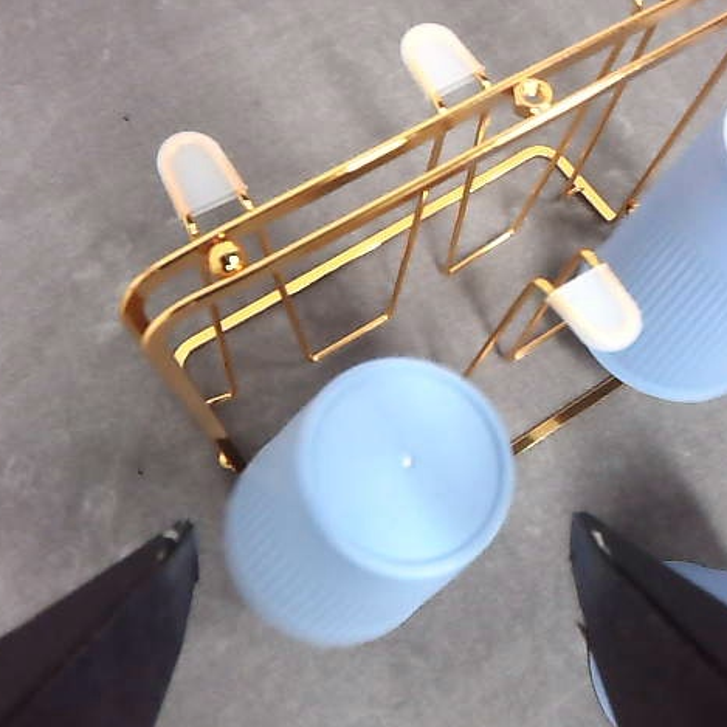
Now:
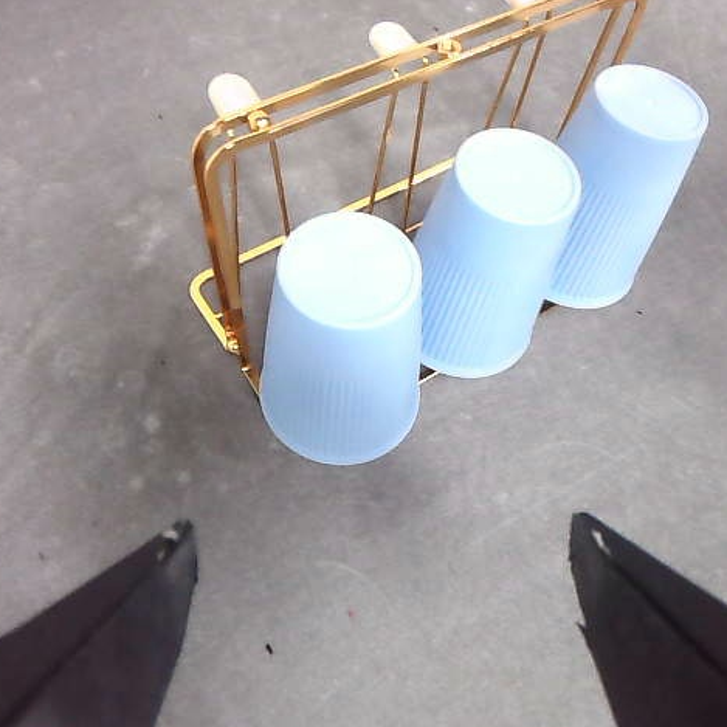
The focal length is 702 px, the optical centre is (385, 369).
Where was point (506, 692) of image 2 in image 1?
out of view
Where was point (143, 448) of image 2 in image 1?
hidden
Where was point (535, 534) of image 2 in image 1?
hidden
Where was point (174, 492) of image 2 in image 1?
hidden
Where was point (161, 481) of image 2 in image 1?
hidden
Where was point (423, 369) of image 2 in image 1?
hidden
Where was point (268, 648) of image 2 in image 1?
out of view
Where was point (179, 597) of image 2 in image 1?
on the gripper
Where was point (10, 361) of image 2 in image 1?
out of view
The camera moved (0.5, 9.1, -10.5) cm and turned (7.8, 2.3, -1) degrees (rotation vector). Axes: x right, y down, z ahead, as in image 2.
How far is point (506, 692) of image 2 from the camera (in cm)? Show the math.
In image 1: out of view, so can't triangulate
Depth by eye ≈ 35.7 cm
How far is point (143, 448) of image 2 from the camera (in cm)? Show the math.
In image 1: hidden, so can't triangulate
Depth by eye ≈ 38.8 cm
